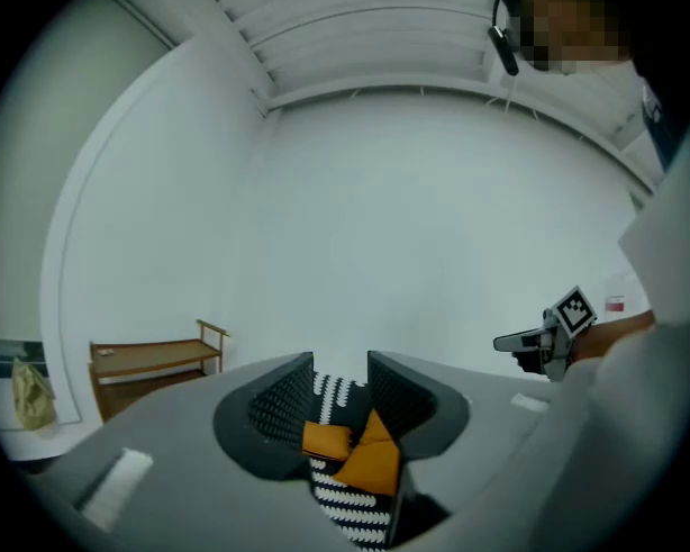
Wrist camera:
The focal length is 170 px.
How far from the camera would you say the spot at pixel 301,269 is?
about 92.8 centimetres
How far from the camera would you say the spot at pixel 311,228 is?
about 95.2 centimetres
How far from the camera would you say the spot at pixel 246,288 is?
about 99.2 centimetres
